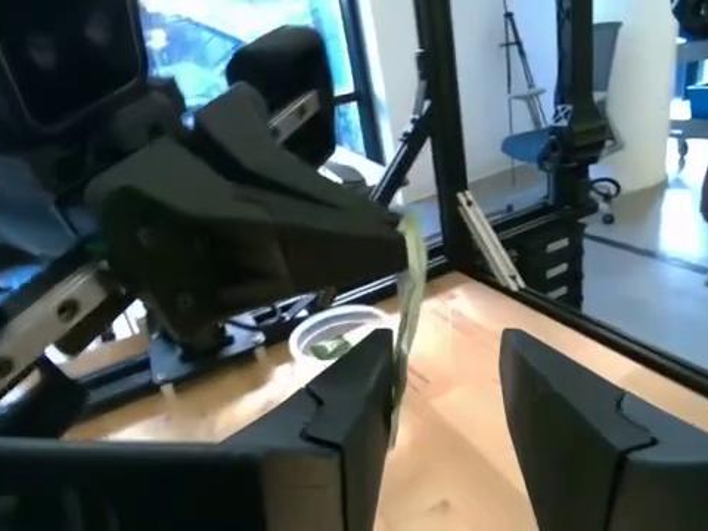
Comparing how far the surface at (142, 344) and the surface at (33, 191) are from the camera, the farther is the surface at (142, 344).
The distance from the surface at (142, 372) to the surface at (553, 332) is 0.467 m.
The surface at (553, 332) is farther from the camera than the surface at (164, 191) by 0.366 m.
